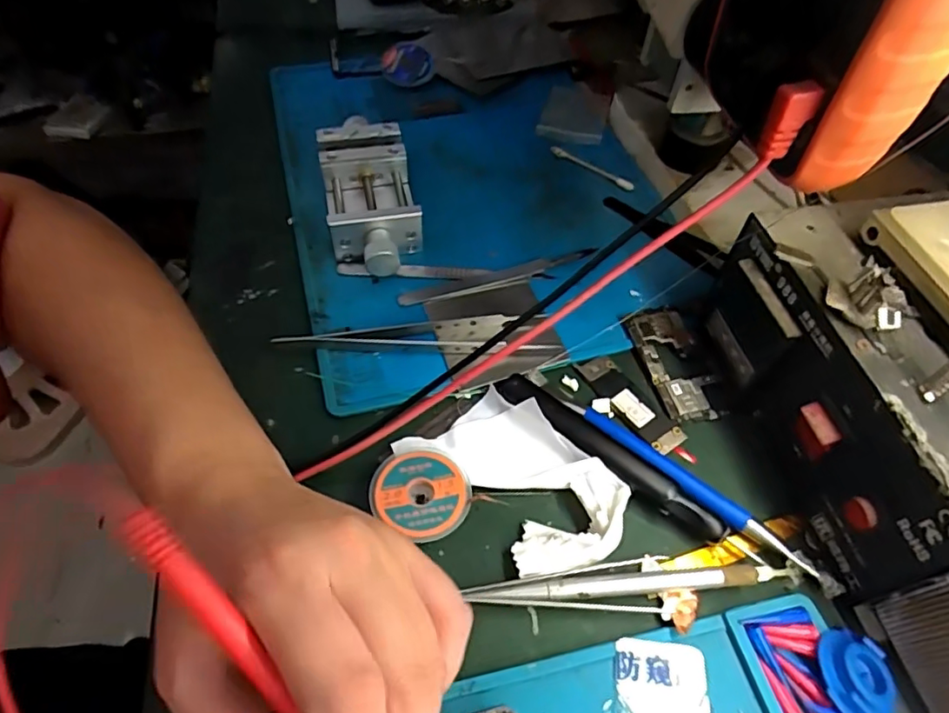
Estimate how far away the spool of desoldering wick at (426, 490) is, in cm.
26.3
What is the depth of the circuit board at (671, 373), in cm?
31.5
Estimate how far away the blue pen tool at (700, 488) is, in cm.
27.3
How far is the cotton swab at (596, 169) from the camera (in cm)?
41.6
